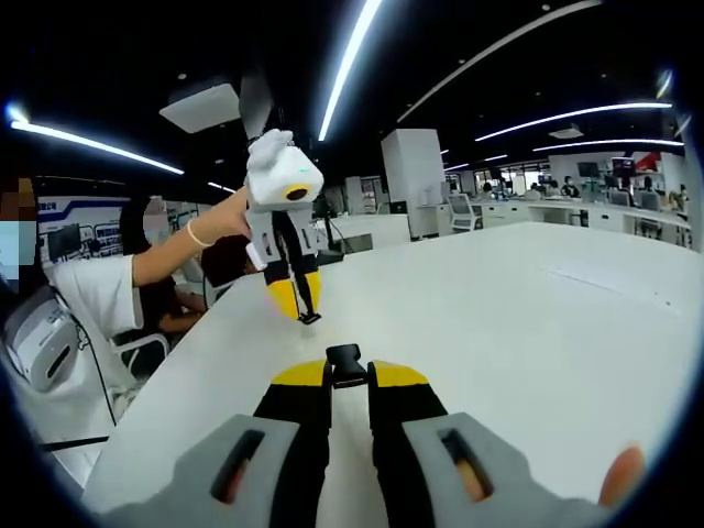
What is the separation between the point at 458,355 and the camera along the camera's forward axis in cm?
16.4

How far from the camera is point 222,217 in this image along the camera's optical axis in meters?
0.224

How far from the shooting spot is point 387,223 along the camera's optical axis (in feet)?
7.247

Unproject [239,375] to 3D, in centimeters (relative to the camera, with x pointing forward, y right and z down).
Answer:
(17.7, -10.3, 10.3)

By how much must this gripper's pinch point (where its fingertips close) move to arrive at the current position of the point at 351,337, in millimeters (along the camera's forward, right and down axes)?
(100, -11, 20)

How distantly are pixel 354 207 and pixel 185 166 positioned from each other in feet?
13.955

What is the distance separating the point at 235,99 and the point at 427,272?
116.49 inches

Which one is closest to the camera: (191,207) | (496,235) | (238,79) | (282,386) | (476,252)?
(282,386)

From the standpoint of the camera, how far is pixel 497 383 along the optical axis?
12.1 cm

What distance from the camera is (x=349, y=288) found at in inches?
14.92

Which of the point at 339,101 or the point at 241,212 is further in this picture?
the point at 339,101

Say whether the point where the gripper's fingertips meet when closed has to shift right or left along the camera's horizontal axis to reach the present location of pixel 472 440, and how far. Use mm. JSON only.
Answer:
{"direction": "right", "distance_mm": 23}

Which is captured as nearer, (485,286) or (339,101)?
(485,286)

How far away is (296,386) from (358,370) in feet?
0.122

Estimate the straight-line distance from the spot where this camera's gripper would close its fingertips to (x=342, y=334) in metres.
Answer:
0.111

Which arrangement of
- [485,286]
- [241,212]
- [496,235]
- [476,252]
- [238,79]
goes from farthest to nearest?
[238,79]
[496,235]
[476,252]
[485,286]
[241,212]

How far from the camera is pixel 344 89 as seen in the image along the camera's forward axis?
2894 millimetres

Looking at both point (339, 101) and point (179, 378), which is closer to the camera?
point (179, 378)

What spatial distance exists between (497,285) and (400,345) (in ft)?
0.607

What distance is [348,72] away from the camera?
2079 mm

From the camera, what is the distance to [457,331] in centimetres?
19.8

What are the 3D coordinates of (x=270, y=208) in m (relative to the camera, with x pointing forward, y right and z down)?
(0.220, -0.082, -0.056)

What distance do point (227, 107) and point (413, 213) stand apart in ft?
12.848

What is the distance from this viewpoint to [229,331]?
0.270m

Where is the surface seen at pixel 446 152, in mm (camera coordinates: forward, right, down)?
(5257, 2517, -2952)

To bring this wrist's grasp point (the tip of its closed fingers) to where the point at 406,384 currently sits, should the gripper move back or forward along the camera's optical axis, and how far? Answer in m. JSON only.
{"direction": "back", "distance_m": 0.042}

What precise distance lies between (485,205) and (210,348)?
3.159 m
